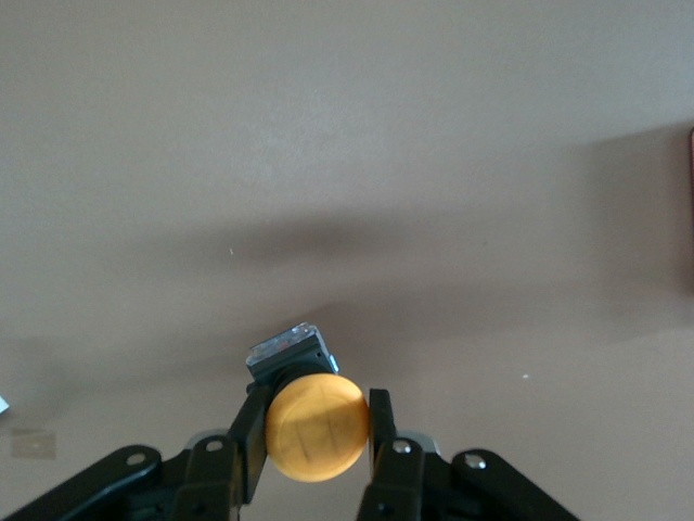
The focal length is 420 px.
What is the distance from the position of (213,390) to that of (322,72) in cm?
22.6

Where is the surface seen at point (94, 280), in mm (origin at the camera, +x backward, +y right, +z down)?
(-275, -168, 12)

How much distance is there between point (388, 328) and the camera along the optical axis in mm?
295

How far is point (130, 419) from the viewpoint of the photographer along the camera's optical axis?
0.292m

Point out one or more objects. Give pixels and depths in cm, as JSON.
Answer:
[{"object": "yellow button", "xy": [313, 427], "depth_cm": 14.5}]

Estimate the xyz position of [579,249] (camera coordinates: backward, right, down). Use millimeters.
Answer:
(-296, 163, -9)

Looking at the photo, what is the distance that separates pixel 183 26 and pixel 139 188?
0.103m

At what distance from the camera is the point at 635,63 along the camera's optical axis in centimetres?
27.7

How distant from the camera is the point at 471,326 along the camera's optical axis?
0.299 meters

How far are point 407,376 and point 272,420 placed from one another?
17.3cm

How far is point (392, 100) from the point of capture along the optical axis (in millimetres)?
270

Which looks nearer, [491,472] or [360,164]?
[491,472]

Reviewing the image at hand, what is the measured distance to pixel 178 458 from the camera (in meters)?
0.116

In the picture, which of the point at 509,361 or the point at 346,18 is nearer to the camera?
the point at 346,18

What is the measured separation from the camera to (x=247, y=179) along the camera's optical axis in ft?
0.891

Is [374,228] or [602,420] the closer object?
[374,228]

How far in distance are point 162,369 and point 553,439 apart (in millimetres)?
294

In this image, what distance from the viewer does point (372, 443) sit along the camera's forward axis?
12.7cm
